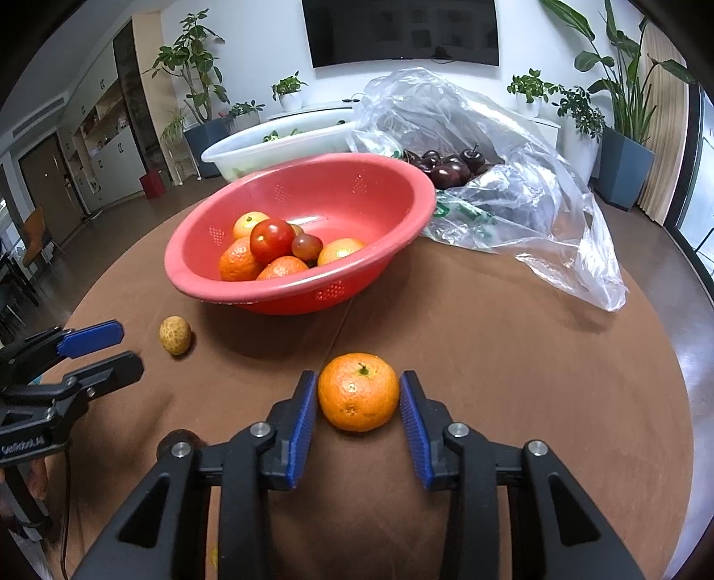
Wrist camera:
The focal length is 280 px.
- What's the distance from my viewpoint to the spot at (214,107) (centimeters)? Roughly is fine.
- 165 cm
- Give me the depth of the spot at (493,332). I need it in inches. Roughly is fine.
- 6 in
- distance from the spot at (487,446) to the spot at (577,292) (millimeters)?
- 140 mm
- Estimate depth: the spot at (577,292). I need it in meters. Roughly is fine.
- 0.14 m
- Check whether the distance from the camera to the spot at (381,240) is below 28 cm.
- yep
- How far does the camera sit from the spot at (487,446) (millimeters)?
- 67 mm
